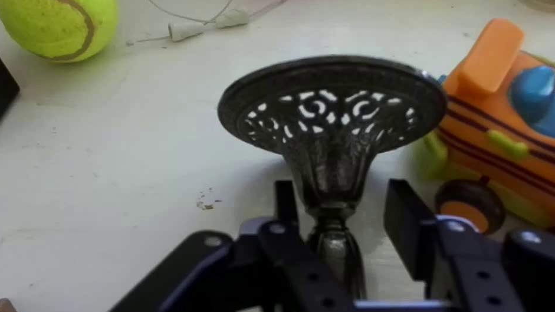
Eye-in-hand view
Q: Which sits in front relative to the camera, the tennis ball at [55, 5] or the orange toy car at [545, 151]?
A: orange toy car
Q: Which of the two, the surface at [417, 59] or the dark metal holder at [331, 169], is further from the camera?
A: surface at [417, 59]
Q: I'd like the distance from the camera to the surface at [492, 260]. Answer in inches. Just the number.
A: 4.2
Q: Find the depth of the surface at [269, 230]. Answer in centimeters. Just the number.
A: 12.5
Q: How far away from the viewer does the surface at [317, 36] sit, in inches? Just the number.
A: 11.3
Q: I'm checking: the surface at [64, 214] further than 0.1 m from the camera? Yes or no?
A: Yes.
